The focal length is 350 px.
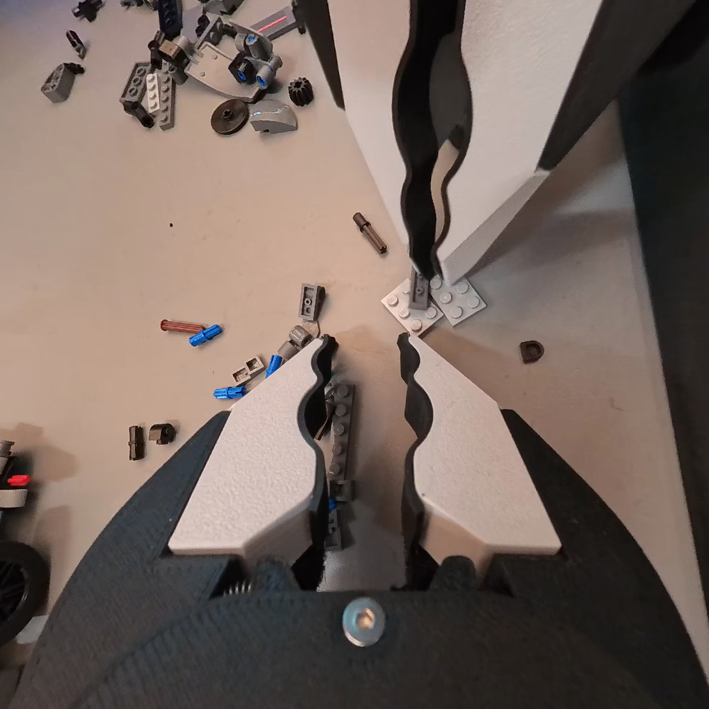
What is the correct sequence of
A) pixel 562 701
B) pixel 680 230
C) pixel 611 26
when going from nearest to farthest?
pixel 562 701
pixel 611 26
pixel 680 230

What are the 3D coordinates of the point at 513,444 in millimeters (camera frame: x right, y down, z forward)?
(38, 22, 81)

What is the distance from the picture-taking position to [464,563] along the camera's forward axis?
5.6cm

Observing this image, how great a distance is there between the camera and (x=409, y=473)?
2.92 inches

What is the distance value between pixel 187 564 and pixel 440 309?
12.7 centimetres

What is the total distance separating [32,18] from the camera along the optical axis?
0.318 metres

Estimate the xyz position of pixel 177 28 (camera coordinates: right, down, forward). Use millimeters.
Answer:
(-117, -215, 255)

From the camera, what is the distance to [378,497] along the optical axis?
0.138 meters

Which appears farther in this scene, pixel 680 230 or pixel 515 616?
pixel 680 230

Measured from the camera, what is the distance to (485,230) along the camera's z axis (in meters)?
0.108

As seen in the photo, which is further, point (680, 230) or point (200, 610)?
point (680, 230)

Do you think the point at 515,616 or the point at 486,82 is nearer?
the point at 515,616

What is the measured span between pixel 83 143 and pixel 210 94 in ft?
0.315

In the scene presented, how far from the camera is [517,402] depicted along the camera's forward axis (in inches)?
5.31

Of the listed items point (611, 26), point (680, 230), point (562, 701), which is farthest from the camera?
point (680, 230)

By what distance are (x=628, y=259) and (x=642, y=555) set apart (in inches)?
4.93

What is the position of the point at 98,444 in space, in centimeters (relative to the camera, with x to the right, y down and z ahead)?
(-12.8, 4.6, 18.0)

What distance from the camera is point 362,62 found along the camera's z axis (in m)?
0.096

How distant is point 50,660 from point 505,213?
0.130 m

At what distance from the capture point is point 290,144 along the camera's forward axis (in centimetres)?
20.5

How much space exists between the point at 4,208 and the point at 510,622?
14.08 inches

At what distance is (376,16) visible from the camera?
86 millimetres
